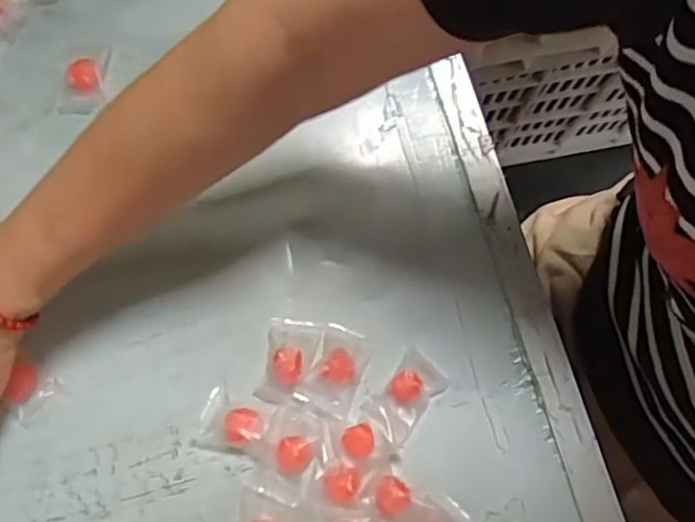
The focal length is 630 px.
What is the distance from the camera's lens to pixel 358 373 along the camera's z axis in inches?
15.60

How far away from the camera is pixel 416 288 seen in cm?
41.1

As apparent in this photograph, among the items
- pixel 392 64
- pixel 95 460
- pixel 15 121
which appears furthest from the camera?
pixel 15 121

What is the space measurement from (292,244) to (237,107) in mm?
140

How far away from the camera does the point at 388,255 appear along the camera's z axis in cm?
41.8

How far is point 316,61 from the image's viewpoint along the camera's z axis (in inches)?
11.29

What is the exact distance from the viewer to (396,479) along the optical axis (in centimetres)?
37.0

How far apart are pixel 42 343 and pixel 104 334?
0.121 feet

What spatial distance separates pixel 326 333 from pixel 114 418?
0.459 ft

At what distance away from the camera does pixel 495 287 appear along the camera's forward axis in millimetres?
414

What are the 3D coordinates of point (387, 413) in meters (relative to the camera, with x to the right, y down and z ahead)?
(0.024, 0.091, 0.377)

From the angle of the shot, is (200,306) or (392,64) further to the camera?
(200,306)

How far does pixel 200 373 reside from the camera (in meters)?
0.39

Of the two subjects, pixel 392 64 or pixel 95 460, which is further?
pixel 95 460

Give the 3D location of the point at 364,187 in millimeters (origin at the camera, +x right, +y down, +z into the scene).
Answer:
(12, -50, 434)

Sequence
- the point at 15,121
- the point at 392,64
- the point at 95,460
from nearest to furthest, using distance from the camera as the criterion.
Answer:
the point at 392,64
the point at 95,460
the point at 15,121

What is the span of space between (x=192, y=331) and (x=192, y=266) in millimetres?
43

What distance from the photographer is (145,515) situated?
0.37 metres

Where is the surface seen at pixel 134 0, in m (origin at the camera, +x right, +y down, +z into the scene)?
(-0.159, -0.193, 0.468)

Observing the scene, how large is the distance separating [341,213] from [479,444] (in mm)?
172

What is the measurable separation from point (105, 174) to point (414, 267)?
201 mm

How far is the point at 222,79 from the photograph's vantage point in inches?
11.07

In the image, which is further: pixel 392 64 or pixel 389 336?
pixel 389 336
